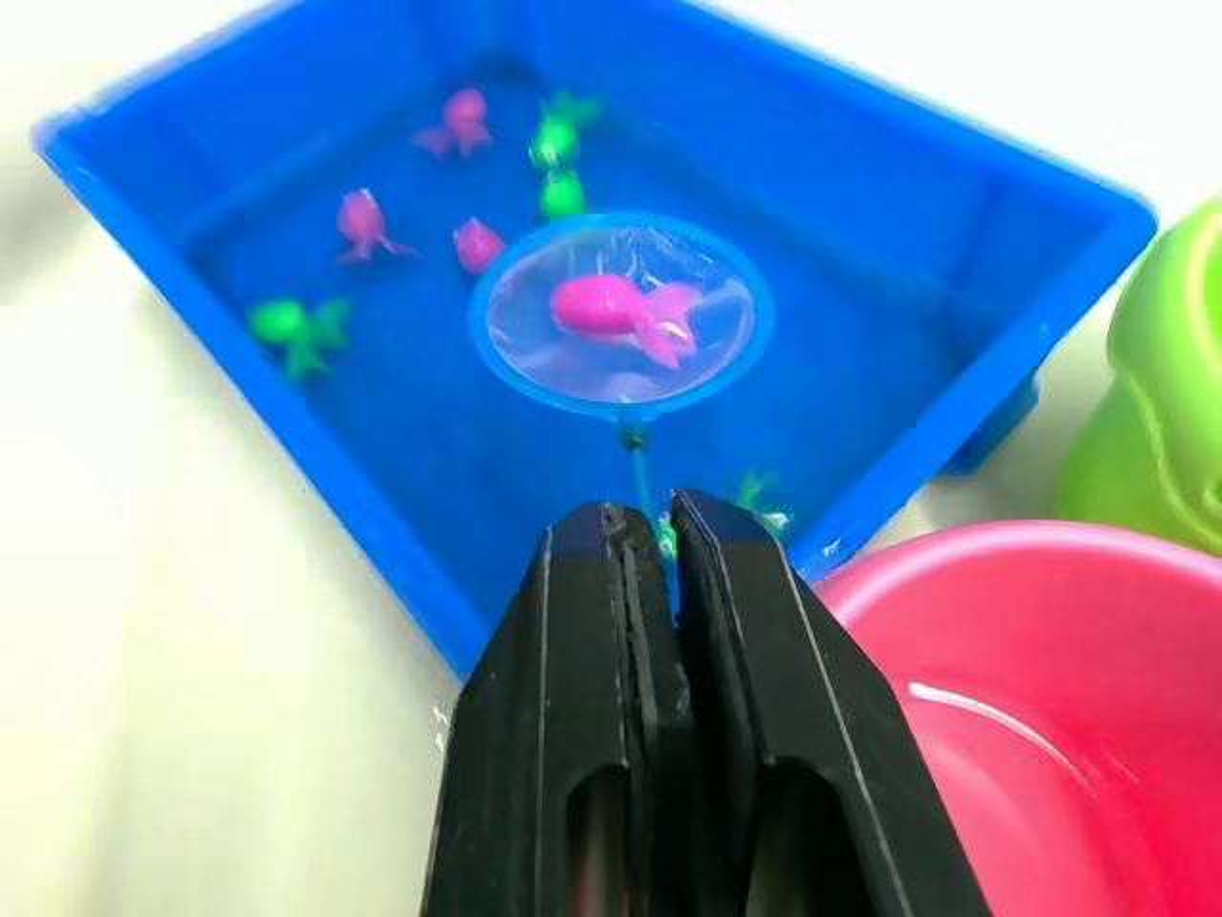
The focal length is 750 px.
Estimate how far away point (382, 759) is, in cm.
19.5
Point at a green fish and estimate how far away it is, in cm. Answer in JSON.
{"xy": [554, 148], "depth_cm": 29.1}
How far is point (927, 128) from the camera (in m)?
0.21
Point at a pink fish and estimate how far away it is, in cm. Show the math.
Location: (600, 306)
Opposite edges: (553, 308), (691, 327)
Apparent size = √((691 − 553)² + (327 − 308)²) = 139 px
Real size ≈ 3.7 cm
Distance from the camera = focal length × real size ÷ apparent size = 750 × 3.7 ÷ 139 = 20.0 cm
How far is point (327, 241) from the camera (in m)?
0.28
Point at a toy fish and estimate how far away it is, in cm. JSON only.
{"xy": [281, 323], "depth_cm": 25.3}
